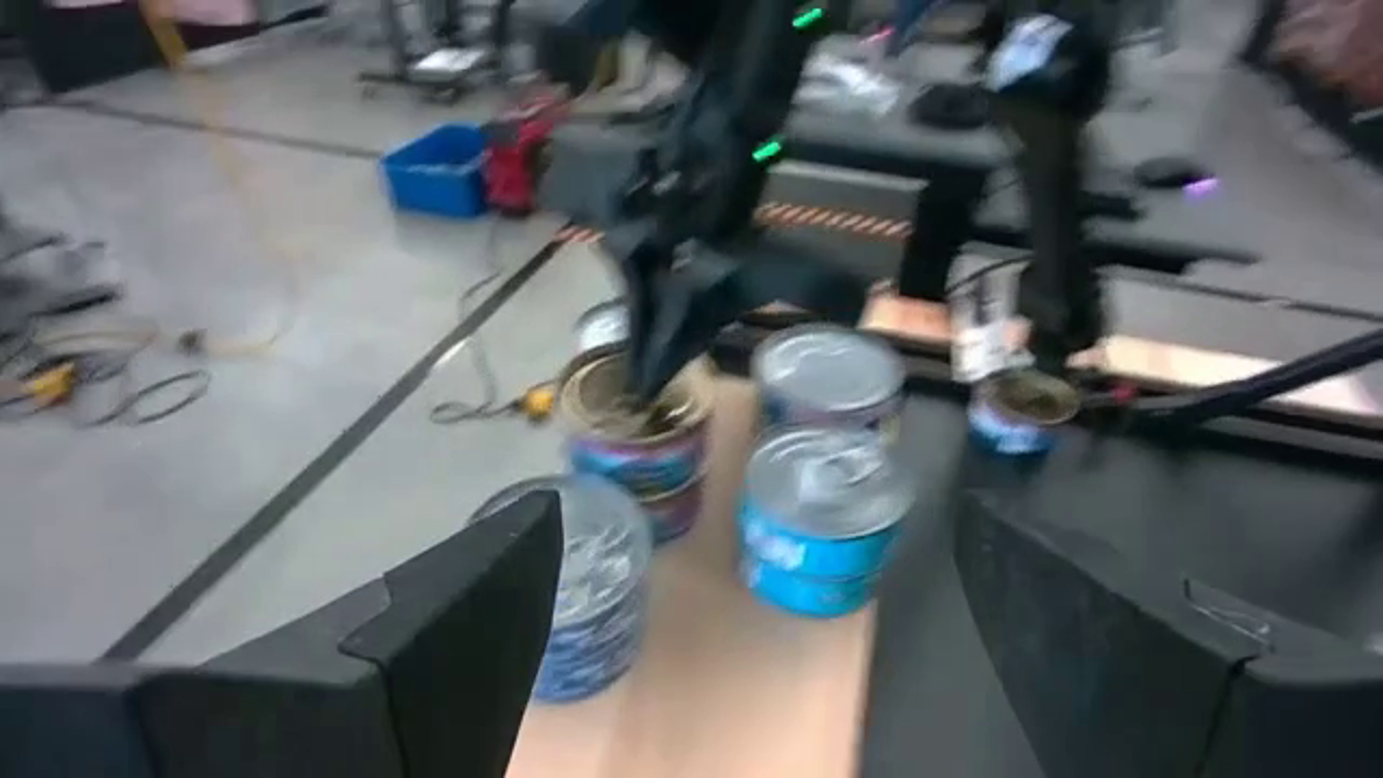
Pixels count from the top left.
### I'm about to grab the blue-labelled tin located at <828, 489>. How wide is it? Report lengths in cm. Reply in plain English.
From the image, the width of the blue-labelled tin located at <828, 489> is estimated at 8.3 cm.

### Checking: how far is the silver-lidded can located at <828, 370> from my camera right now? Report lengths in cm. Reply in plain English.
The depth of the silver-lidded can located at <828, 370> is 42.5 cm.

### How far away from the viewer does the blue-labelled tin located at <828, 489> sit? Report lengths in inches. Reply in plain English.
The blue-labelled tin located at <828, 489> appears at a camera distance of 13.8 in.

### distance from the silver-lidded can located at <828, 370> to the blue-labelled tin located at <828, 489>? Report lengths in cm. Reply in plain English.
The real-world distance between the silver-lidded can located at <828, 370> and the blue-labelled tin located at <828, 489> is approximately 9.8 cm.

